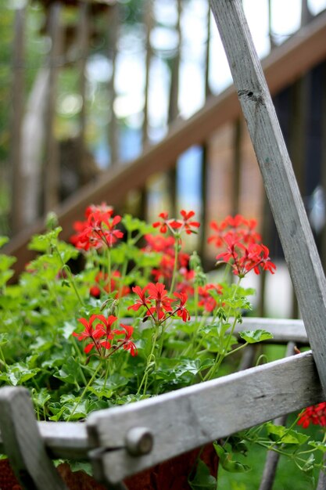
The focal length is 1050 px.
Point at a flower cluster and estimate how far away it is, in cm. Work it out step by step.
Location: (241, 246)
Edge pixels: (215, 221), (272, 273)
Span in pixels = √((272 − 215)² + (273 − 221)²) = 77 px
Physical span ≈ 11.8 cm
Depth = focal length × physical span ÷ span in pixels = 1050 × 11.8 ÷ 77 = 160.9 cm
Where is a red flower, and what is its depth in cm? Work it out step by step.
Location: (105, 336)
Edge pixels: (73, 332), (135, 346)
Span in pixels = √((135 − 73)² + (346 − 332)²) = 64 px
Physical span ≈ 8.7 cm
Depth = focal length × physical span ÷ span in pixels = 1050 × 8.7 ÷ 64 = 142.7 cm
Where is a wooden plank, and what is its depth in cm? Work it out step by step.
Location: (201, 415)
Edge pixels: (95, 446), (314, 376)
Span in pixels = √((314 − 95)² + (446 − 376)²) = 230 px
Physical span ≈ 27.9 cm
Depth = focal length × physical span ÷ span in pixels = 1050 × 27.9 ÷ 230 = 127.4 cm
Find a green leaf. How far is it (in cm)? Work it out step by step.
Location: (285, 434)
Edge pixels: (266, 429), (306, 441)
Span in pixels = √((306 − 266)² + (441 − 429)²) = 42 px
Physical span ≈ 5.8 cm
Depth = focal length × physical span ÷ span in pixels = 1050 × 5.8 ÷ 42 = 145.0 cm
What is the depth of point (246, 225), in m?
1.765
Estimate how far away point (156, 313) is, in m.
1.472
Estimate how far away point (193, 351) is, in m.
1.654
